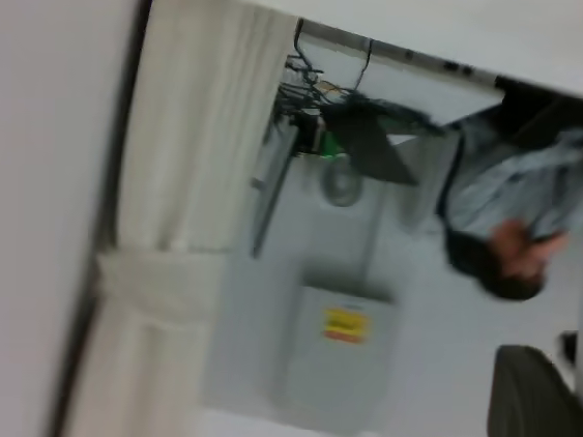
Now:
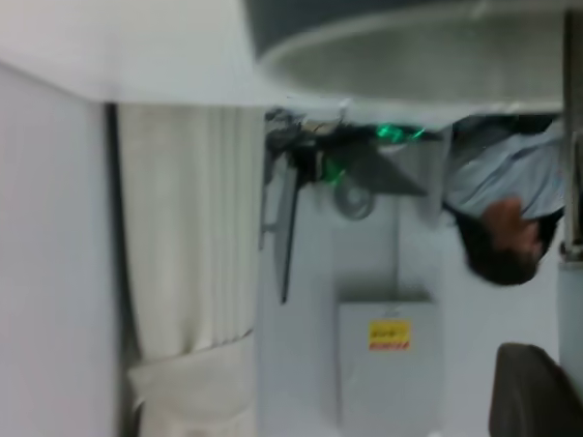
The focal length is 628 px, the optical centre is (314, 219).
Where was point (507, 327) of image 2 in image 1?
[460, 345]
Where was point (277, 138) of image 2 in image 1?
[286, 94]
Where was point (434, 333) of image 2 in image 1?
[388, 335]
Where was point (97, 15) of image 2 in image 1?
out of view
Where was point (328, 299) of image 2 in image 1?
[293, 279]
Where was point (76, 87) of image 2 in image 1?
out of view
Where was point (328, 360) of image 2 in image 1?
[280, 338]
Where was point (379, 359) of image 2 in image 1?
[329, 348]
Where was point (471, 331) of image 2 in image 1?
[424, 341]
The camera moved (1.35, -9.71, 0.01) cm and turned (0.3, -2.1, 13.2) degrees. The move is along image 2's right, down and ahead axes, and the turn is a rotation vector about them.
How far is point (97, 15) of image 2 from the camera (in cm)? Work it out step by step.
Match in image 1: out of view, so can't triangulate
Estimated depth ≈ 40.7 cm
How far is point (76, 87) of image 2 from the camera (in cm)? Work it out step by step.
Match in image 1: out of view, so can't triangulate
Estimated depth ≈ 67.3 cm
